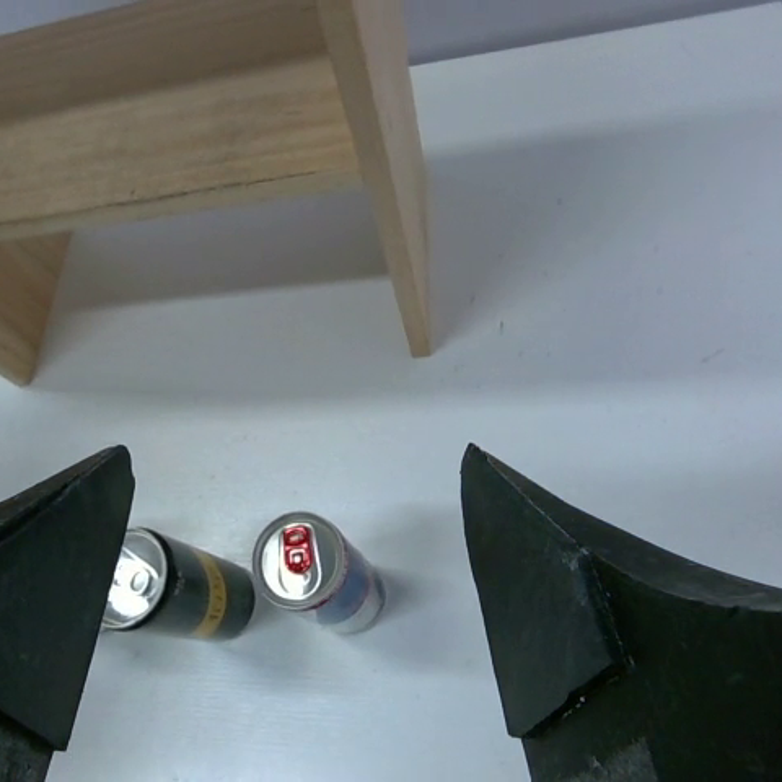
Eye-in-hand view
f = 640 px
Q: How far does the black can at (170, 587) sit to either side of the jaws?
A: That's 2.9 inches to the left.
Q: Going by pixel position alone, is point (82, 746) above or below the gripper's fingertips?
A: Point (82, 746) appears below the gripper's fingertips in the camera image.
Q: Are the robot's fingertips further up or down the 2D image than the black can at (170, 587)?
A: The robot's fingertips are further up in the 2D image.
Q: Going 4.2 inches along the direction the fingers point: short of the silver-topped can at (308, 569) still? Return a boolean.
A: False
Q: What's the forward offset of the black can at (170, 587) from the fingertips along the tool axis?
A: Roughly 2.2 inches ahead of the tips.
